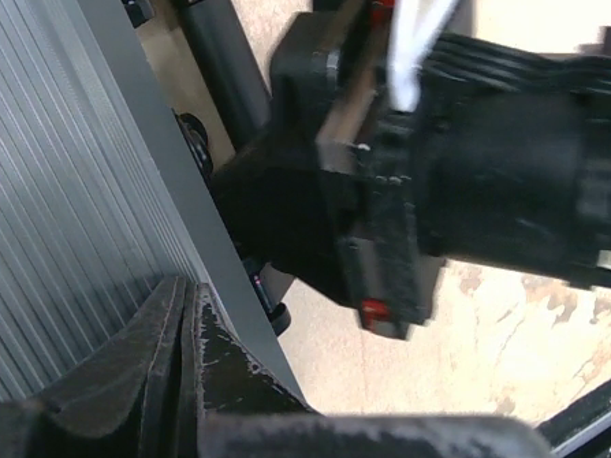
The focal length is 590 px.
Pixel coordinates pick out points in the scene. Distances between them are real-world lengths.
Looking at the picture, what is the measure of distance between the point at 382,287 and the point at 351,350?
0.448 feet

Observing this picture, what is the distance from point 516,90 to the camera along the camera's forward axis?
140 millimetres

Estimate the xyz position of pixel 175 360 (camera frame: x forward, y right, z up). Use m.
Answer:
(0.095, -0.021, -0.021)

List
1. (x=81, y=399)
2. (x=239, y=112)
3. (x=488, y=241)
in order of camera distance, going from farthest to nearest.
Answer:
1. (x=239, y=112)
2. (x=488, y=241)
3. (x=81, y=399)

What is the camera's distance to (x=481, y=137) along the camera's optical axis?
0.458ft

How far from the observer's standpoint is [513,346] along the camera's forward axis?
1.132ft

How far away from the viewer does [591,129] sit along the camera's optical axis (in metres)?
0.13

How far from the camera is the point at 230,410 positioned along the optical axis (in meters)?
0.07

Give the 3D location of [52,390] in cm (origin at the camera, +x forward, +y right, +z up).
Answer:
(7.6, -3.4, -2.2)

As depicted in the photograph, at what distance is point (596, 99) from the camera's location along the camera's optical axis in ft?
0.44

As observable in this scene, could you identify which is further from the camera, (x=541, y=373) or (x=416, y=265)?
(x=541, y=373)

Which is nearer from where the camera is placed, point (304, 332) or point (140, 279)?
point (140, 279)

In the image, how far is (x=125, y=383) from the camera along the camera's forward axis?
0.08m

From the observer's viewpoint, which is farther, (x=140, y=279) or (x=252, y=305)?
(x=252, y=305)

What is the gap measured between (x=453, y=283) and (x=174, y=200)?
207 millimetres

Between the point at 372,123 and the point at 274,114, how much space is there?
35 millimetres

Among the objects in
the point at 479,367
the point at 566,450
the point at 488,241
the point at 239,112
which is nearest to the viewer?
the point at 488,241

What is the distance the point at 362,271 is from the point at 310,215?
0.087 ft

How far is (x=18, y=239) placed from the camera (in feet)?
0.42

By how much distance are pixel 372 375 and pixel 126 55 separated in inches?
8.61

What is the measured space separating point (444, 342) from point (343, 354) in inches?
2.34

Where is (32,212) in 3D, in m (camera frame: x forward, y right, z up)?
(0.129, -0.063, 0.004)

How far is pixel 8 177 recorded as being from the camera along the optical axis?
12.5cm
